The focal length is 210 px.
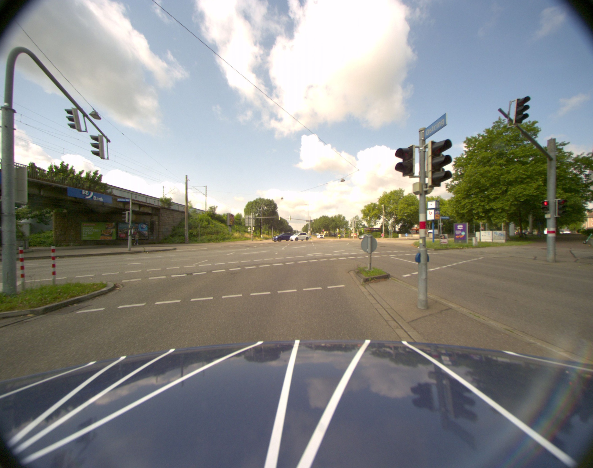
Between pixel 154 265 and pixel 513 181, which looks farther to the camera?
pixel 513 181

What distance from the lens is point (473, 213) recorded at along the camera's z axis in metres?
30.5

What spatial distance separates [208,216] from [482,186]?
48166 millimetres

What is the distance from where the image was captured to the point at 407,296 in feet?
16.5

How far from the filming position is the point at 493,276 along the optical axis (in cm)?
825

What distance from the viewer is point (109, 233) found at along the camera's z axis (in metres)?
30.5

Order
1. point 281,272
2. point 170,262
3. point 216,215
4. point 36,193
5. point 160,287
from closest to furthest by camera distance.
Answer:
point 160,287 → point 281,272 → point 170,262 → point 36,193 → point 216,215

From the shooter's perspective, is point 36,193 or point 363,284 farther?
point 36,193

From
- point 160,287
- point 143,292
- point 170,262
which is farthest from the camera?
point 170,262

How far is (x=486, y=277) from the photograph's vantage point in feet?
27.0

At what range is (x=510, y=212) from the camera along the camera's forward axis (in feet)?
87.9

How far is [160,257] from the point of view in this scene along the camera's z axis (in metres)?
14.7

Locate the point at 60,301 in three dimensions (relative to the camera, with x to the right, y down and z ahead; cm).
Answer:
(-572, 157, 501)

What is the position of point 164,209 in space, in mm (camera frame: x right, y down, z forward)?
(-23100, -4682, 36056)

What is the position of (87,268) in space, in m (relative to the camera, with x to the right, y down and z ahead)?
(-10.49, 1.61, 10.42)

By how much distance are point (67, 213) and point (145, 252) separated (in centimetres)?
2223

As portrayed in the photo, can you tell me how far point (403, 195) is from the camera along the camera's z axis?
71739 millimetres

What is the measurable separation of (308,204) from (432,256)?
152 ft

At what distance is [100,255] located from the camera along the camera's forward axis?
1486 centimetres

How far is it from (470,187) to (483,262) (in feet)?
81.8

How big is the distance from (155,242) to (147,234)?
5.62 feet

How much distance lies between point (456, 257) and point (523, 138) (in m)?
16.0

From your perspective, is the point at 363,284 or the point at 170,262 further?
the point at 170,262
